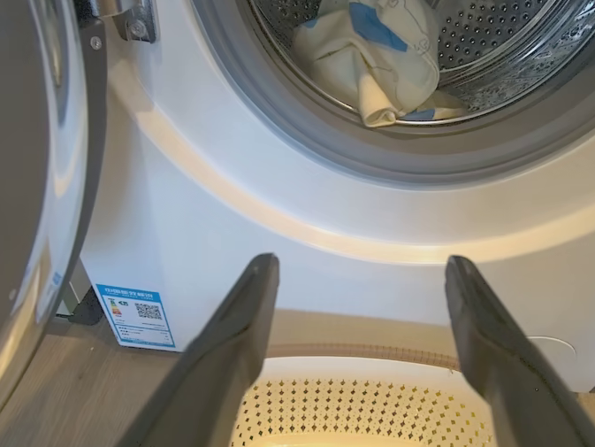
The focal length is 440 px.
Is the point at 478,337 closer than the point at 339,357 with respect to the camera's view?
Yes

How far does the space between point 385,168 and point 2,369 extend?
263 millimetres

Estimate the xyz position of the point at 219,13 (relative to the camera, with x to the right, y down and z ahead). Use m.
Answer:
(-0.050, -0.135, 0.281)

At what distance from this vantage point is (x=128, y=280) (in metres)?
0.450

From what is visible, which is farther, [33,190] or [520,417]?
[33,190]

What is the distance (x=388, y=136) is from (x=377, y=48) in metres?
0.106

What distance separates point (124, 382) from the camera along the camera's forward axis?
54.3 centimetres

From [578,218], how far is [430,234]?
0.123 metres

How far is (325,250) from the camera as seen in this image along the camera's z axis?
1.264 feet

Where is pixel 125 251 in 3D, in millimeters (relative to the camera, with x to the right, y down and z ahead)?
(-155, 26, 422)

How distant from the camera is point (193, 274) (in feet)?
1.414

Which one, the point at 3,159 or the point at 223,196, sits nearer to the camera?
the point at 3,159

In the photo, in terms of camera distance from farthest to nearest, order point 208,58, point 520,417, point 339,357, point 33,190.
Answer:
1. point 339,357
2. point 208,58
3. point 33,190
4. point 520,417

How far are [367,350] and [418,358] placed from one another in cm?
4.9

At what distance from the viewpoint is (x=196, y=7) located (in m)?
0.280

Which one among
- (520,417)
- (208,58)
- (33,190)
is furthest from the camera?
(208,58)

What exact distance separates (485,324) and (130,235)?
1.226 ft

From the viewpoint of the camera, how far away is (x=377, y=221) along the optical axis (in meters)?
0.375

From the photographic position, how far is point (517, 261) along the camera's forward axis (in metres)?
0.360

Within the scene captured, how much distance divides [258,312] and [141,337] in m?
0.475

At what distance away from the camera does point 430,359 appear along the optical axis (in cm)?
39.7

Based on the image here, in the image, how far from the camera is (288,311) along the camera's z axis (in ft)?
1.482

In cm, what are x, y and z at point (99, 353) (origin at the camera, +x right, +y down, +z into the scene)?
(-23.8, 15.8, 56.8)
